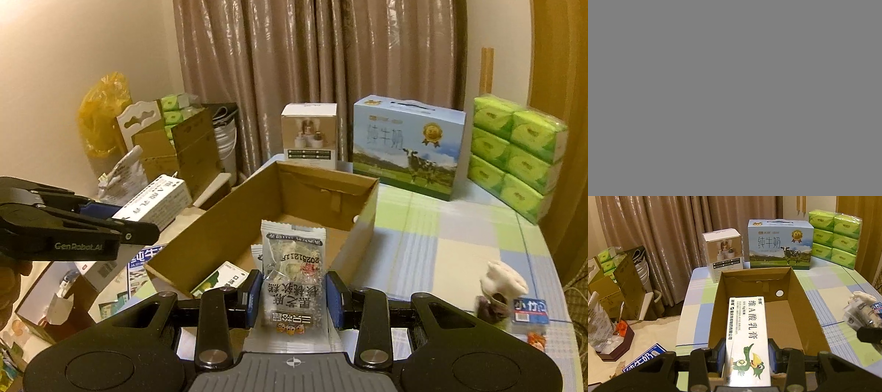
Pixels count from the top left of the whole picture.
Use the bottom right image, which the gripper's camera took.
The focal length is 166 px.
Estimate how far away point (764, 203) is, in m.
1.347
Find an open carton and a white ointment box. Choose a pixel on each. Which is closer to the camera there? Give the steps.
Open carton: pixel (798, 303), depth: about 42.9 cm
White ointment box: pixel (746, 338), depth: about 14.6 cm
Compare the depths: 14.6 < 42.9
Closer: white ointment box
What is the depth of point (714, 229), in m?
1.422
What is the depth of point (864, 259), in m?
0.886
